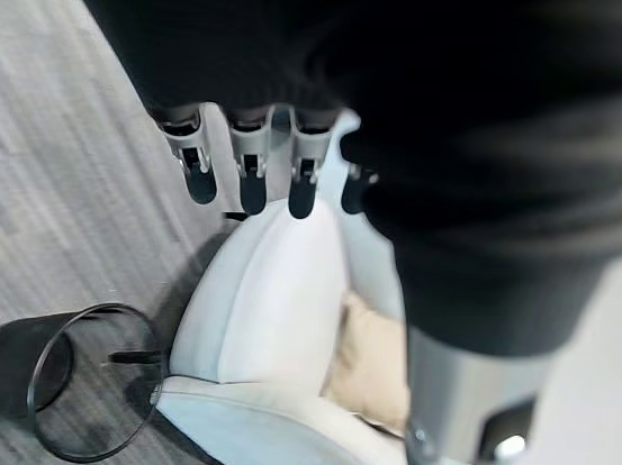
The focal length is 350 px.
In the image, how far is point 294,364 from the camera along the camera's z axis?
65.6 cm

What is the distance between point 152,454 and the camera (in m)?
0.75

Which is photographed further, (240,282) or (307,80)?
(240,282)

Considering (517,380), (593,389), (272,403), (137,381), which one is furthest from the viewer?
(593,389)

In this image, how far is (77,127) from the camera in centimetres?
69.4

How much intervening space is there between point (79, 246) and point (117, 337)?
0.663 feet

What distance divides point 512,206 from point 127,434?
88.7cm

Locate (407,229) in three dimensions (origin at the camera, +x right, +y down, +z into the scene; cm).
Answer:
(1.8, 0.0, 6.7)

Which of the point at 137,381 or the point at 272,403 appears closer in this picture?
the point at 272,403

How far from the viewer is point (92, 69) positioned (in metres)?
0.74

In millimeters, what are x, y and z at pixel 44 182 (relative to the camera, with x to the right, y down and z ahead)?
(-473, -88, 629)

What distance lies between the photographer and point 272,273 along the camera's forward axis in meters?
0.73

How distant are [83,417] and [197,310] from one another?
0.946ft

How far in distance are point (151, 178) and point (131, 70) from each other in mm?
836

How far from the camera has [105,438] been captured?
66.8cm

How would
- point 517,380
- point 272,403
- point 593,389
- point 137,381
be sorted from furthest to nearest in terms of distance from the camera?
point 593,389 → point 137,381 → point 272,403 → point 517,380

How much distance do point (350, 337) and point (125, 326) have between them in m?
0.51

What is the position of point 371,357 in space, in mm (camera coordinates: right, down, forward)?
(153, 317, 866)

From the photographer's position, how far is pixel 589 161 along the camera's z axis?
50 mm

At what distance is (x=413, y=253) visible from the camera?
6.6cm

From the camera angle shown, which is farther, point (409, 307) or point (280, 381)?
point (280, 381)

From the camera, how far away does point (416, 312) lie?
0.07 m

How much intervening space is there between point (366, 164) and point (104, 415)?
32.66 inches
